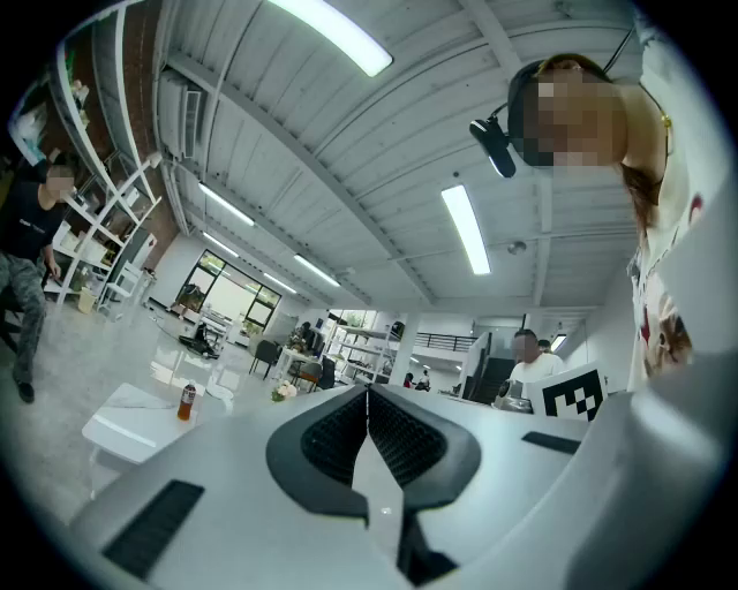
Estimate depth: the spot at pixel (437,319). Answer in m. 8.606 m.
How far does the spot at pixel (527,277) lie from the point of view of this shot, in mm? 2289 mm.
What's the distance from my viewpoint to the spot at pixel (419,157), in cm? 145.5 cm.
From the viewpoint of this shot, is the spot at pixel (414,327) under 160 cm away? No.
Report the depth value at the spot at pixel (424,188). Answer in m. 1.755 m.
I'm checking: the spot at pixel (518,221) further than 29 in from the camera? Yes.
